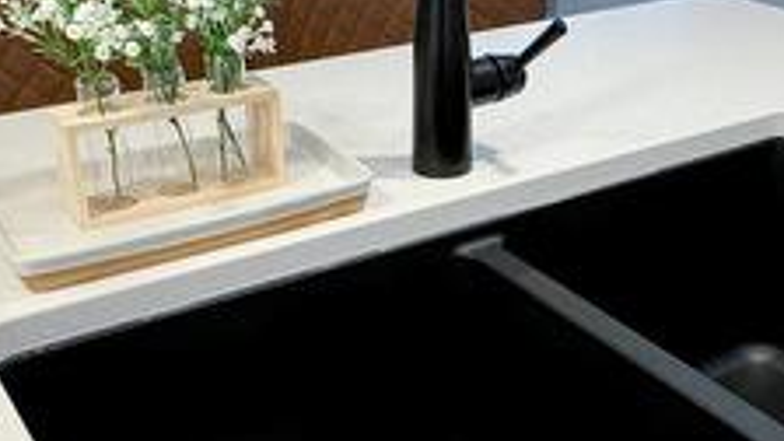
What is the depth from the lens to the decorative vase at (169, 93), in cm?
83.1
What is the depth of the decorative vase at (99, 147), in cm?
79.4
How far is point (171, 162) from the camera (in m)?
0.829
